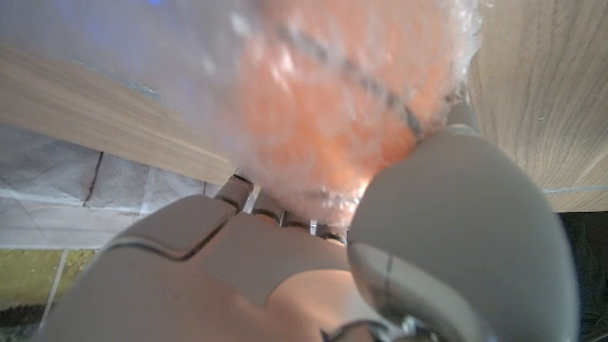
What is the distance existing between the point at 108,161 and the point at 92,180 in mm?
38

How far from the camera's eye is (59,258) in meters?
0.31

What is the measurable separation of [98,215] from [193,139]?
23.2 cm

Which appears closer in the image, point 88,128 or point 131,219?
point 88,128

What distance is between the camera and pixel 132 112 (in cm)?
23.9

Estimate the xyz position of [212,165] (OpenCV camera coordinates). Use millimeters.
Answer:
(-168, -21, 373)

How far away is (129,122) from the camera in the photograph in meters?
0.26

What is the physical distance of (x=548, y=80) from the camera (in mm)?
153

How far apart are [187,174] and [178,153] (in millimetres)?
108

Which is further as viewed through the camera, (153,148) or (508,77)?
(153,148)

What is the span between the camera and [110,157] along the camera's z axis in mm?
379

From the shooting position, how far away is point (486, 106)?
178 millimetres

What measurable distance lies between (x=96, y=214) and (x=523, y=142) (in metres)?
0.60

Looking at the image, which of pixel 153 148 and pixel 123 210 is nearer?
pixel 153 148

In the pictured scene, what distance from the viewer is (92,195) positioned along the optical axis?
0.35 metres

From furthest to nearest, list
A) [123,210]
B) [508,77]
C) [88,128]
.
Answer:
1. [123,210]
2. [88,128]
3. [508,77]

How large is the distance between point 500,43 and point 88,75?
0.32 m

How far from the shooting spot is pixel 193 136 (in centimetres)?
27.6

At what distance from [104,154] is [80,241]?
0.452ft

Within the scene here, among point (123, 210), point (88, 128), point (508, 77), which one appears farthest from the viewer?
point (123, 210)

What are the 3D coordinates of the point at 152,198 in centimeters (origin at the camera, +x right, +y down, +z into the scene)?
(-30.0, 3.5, 40.9)

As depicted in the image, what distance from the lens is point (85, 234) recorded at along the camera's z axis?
1.106 feet

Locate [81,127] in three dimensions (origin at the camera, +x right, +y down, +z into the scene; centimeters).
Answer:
(-30.4, -6.3, 28.4)
